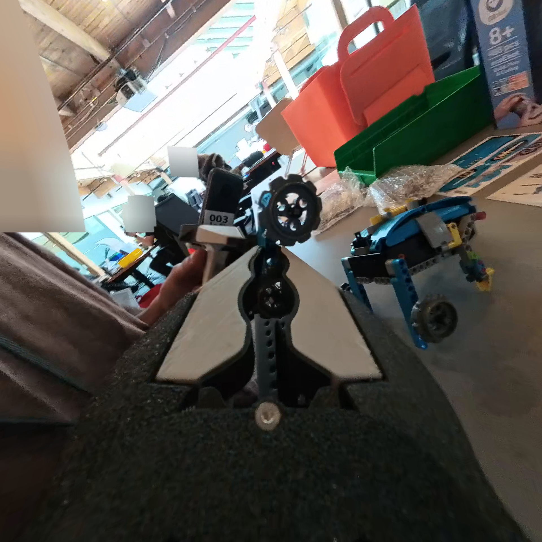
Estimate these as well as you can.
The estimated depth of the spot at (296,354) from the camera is 0.07 meters.
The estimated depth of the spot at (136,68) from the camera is 3.95 meters.
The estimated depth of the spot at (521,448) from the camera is 0.14 meters.
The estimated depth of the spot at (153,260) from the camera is 3.51 meters.
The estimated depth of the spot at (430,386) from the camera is 0.06 meters.
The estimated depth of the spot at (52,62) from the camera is 3.29 meters.
